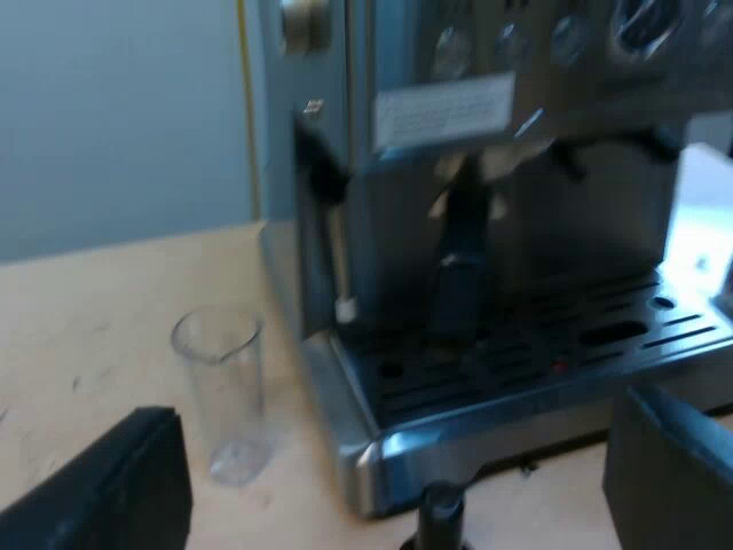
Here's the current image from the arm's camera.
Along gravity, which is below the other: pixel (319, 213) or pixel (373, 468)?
pixel (373, 468)
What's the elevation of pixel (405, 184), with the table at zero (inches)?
6.4in
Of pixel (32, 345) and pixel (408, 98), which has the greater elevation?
pixel (408, 98)
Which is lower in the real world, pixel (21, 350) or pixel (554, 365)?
pixel (21, 350)
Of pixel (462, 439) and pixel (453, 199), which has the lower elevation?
pixel (462, 439)
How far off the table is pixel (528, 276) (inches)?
2.6in
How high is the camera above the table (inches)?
14.4in
